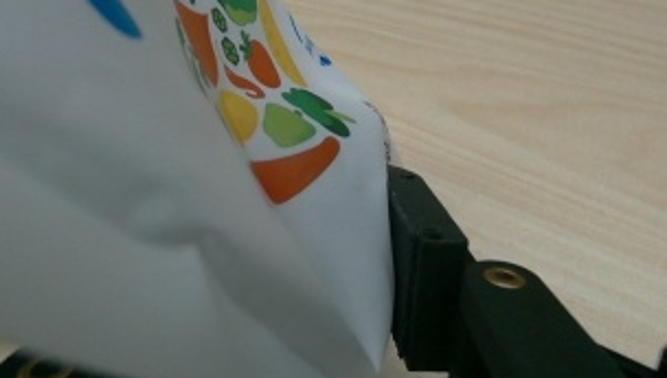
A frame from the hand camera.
depth check: the spot at pixel <567, 82> vs the spot at pixel <547, 256>, which is farther
=> the spot at pixel <567, 82>
What's the range from the camera to the spot at pixel <385, 282>?
=> 85 millimeters
Quick check: how far is the spot at pixel <336, 346> from the spot at pixel <455, 299>?
=> 21 millimeters
Find the distance between the spot at pixel <371, 319> and the camera.
=> 81 millimeters
